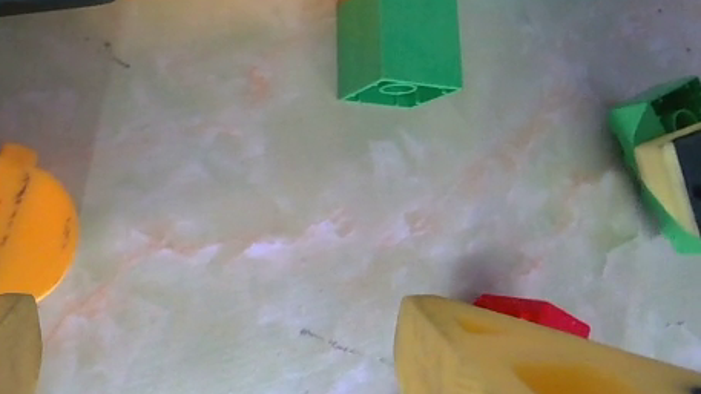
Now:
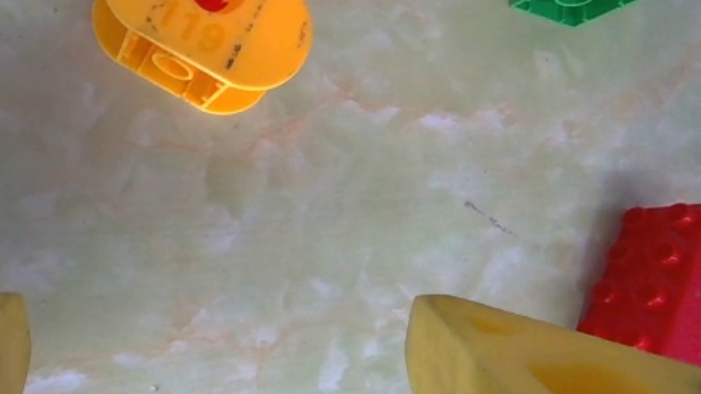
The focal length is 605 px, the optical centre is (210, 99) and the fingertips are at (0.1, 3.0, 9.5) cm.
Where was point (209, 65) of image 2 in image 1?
out of view
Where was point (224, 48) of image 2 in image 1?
out of view
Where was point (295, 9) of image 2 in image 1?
[56, 206]
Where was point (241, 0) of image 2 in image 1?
out of view
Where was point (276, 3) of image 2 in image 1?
[33, 204]
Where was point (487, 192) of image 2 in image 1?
[323, 313]
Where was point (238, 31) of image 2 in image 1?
out of view
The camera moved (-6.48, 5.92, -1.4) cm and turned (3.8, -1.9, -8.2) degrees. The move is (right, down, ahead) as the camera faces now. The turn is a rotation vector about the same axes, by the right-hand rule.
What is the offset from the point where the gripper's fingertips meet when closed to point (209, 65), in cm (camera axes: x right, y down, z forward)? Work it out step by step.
In image 1: out of view, so can't triangulate
Depth by eye ~ 16.3 cm
Right of the camera = (x - centre x) * depth / focal length = (209 - 210) * 16.3 / 605 = 0.0 cm
Down from the camera = (y - centre y) * depth / focal length = (65 - 99) * 16.3 / 605 = -0.9 cm
Offset = (right, down, depth) - fingertips = (0.0, -0.9, 16.3) - (0.1, 3.0, 9.5) = (-0.1, -3.9, 6.8) cm
Between the fingers? no
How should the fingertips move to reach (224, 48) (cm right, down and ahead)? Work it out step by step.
In image 1: out of view, so can't triangulate
Depth by eye ~ 16.6 cm
Right of the camera = (x - centre x) * depth / focal length = (224 - 210) * 16.6 / 605 = 0.4 cm
Down from the camera = (y - centre y) * depth / focal length = (48 - 99) * 16.6 / 605 = -1.4 cm
Offset = (right, down, depth) - fingertips = (0.4, -1.4, 16.6) - (0.1, 3.0, 9.5) = (0.3, -4.4, 7.1) cm
Between the fingers? no
